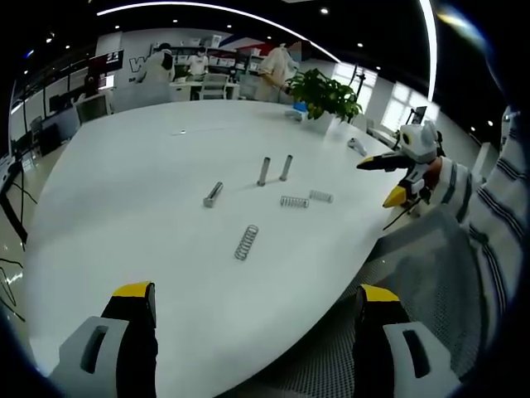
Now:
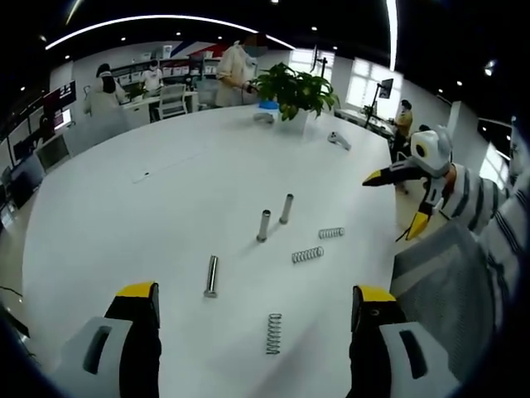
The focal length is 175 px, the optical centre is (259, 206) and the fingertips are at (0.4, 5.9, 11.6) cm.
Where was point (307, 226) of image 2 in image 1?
[301, 186]
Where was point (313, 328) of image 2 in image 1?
[283, 252]
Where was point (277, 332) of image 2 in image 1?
[250, 243]
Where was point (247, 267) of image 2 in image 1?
[243, 197]
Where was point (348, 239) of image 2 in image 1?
[335, 206]
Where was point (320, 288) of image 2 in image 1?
[299, 227]
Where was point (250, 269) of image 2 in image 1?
[245, 198]
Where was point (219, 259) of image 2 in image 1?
[223, 185]
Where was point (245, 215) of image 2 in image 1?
[253, 169]
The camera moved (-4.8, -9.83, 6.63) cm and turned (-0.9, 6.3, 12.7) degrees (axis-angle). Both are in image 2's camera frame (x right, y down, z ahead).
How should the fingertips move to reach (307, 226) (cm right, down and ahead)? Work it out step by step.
In image 1: (301, 186)
Lens distortion: small
Corrected for the turn = (301, 186) rotated by (0.9, -6.3, -12.7) degrees = (276, 177)
Parallax in y = 177 - 226 = -49 px
Pixels from centre = 177 - 206 = -29 px
Depth = (focal length · move down - pixels from centre · move ahead) / parallax = (175 · (-9.83) - (-29) · 6.63) / (-49) = (-1720.25 - (-192.27)) / (-49) = -1527.98 / (-49) = 31.2 cm
Right of the camera ≈ 8.8 cm
Down from the camera ≈ 3.8 cm
From the fingertips = (right, down, depth) - fingertips = (8.8, 3.8, 31.2) - (0.4, 5.9, 11.6) = (8.4, -2.1, 19.6) cm
Between the fingers? no
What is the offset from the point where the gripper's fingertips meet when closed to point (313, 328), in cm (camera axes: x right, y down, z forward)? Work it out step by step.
In image 1: (283, 252)
Lens distortion: too large to triangulate
Depth ≈ 17.4 cm
Right of the camera ≈ 6.8 cm
Down from the camera ≈ 15.5 cm
From the fingertips = (right, down, depth) - fingertips = (6.8, 15.5, 17.4) - (0.4, 5.9, 11.6) = (6.4, 9.6, 5.8) cm
Between the fingers? no
